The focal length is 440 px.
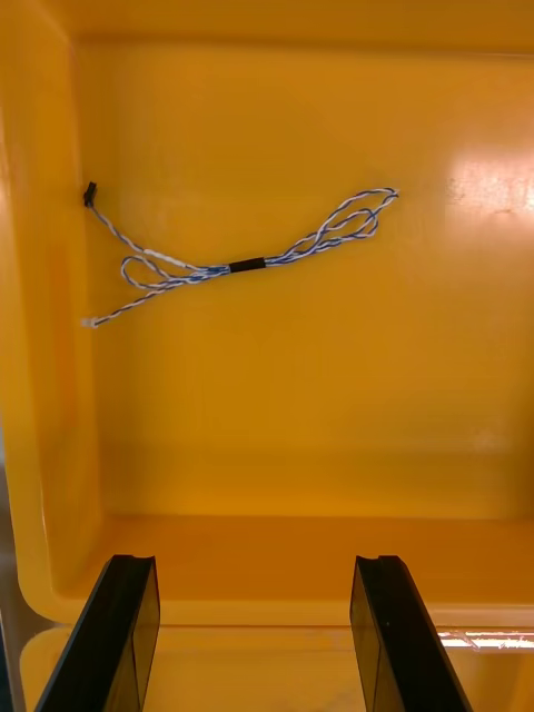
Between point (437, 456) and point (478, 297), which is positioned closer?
point (478, 297)

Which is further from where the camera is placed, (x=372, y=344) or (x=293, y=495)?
(x=293, y=495)

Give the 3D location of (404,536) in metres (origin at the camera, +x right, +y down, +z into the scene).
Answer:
(0.091, 0.112, 0.270)

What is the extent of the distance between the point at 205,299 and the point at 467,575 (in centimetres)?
21.3

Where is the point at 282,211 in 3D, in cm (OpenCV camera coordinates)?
(1.3, -7.7, 23.6)

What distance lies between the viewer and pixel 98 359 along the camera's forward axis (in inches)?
10.00

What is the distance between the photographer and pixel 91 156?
226mm

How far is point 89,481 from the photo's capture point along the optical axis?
0.850ft

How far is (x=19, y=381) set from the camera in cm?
18.8

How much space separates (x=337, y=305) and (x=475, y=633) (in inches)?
7.43

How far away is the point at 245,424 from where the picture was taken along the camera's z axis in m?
0.266

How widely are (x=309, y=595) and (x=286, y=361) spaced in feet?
0.413

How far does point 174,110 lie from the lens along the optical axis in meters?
0.223

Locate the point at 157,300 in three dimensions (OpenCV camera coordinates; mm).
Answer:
(-56, -31, 246)

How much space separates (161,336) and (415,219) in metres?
0.155

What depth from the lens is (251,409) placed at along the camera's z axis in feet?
0.865

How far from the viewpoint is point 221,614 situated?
22.3 centimetres

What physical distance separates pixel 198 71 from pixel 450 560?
0.300m

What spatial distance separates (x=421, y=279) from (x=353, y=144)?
82 mm

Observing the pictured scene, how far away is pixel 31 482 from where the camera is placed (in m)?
0.201
